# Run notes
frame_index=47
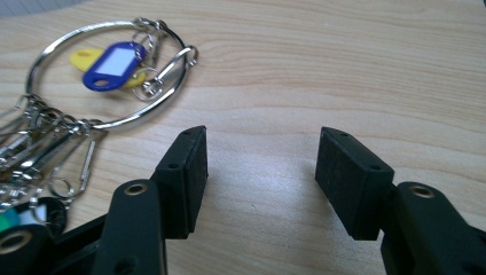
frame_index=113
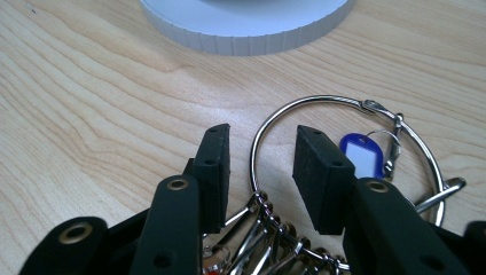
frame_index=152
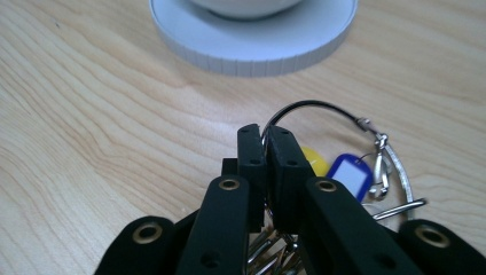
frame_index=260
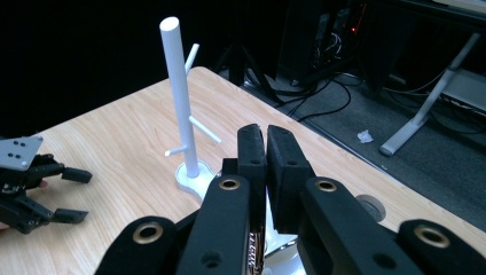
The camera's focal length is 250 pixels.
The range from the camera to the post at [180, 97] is 31 cm.
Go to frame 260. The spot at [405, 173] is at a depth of 128 cm.
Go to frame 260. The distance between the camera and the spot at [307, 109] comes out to 163 cm.
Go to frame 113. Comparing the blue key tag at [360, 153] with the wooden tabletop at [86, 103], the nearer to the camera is the blue key tag.
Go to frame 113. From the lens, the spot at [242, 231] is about 11 cm away.
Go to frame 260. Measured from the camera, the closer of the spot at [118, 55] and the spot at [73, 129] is the spot at [73, 129].
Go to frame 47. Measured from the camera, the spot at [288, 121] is 13 cm away.
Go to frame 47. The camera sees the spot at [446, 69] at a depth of 14 cm.
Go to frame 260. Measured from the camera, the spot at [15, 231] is 36 cm away.
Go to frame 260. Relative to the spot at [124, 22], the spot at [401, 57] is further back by 78 cm.
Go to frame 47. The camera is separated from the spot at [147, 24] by 16 cm.
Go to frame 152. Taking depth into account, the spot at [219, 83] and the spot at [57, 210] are 12 cm apart.
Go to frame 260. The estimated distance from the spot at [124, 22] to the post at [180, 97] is 101 cm.
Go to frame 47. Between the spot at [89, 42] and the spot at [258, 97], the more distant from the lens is the spot at [89, 42].
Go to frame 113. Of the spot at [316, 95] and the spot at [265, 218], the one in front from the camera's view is the spot at [265, 218].
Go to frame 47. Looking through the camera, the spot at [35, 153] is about 11 cm away.
